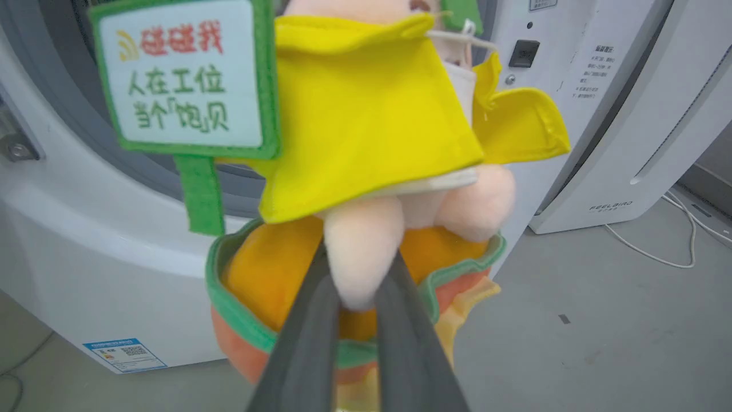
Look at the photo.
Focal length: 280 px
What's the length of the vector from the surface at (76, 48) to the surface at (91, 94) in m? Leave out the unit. 0.034
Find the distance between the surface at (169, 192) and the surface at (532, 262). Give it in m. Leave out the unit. 0.754
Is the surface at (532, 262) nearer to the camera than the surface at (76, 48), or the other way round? surface at (76, 48)
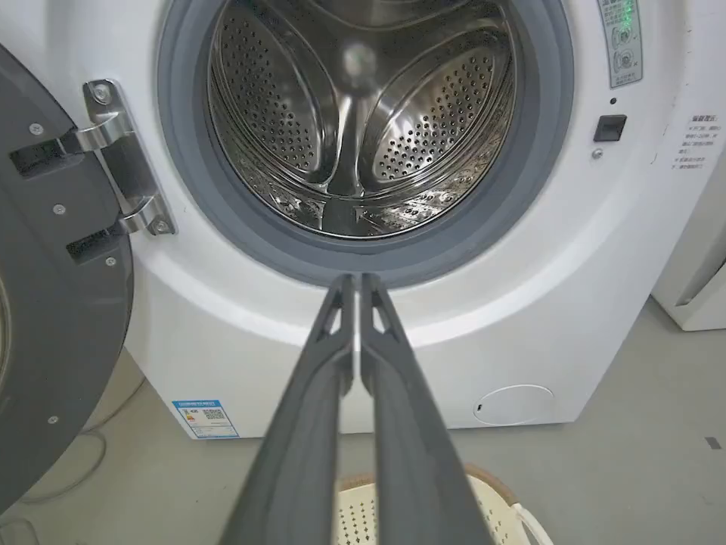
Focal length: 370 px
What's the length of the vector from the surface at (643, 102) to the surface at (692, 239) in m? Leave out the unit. 0.544
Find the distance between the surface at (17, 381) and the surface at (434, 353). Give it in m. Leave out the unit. 0.401
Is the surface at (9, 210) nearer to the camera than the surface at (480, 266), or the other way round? surface at (9, 210)
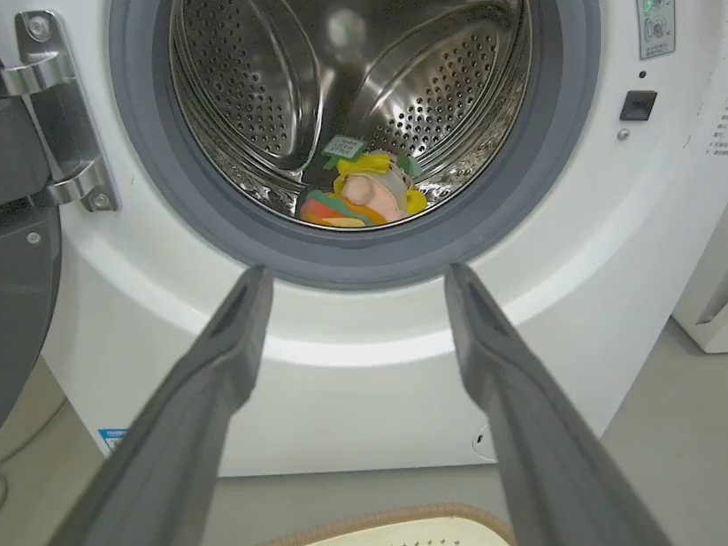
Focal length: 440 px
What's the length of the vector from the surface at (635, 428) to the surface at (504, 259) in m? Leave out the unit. 0.446
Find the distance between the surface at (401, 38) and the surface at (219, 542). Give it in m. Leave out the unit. 0.717
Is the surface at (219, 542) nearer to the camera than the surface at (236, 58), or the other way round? surface at (219, 542)
